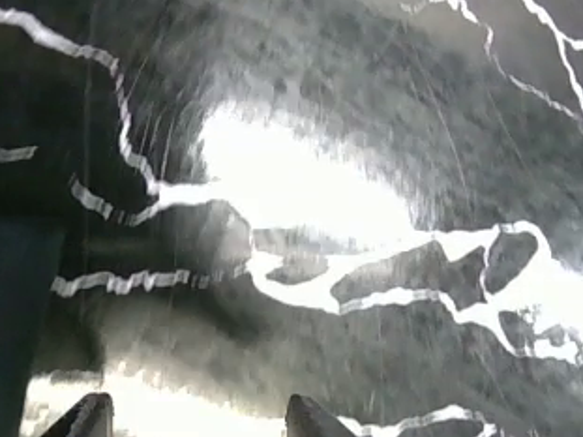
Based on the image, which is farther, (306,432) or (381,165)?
(381,165)

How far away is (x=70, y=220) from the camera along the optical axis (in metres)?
0.141

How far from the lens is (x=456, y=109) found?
15.9 cm

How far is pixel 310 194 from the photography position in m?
0.155

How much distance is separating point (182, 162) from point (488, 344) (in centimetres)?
8.8

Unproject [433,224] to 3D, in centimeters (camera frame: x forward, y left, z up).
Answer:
(16.6, -3.1, -0.2)

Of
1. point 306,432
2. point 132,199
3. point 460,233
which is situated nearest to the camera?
point 306,432

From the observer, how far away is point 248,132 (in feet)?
0.482

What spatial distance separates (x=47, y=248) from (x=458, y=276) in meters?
0.091

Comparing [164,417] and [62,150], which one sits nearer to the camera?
[62,150]

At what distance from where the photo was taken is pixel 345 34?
0.483 ft

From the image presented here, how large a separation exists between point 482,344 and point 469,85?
62 millimetres

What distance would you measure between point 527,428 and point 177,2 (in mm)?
137

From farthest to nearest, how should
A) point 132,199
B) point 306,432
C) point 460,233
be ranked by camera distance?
point 460,233
point 132,199
point 306,432

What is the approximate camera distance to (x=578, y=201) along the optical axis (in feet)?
0.574

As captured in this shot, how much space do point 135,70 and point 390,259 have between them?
0.068 metres

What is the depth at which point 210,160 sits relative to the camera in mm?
146

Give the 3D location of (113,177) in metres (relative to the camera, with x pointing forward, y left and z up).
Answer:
(0.141, 0.034, 0.008)

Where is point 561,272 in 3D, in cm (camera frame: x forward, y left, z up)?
(18.0, -6.3, -1.3)

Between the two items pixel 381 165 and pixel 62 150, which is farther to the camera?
pixel 381 165

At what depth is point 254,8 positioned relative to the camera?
14.0cm

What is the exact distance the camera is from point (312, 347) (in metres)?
0.166
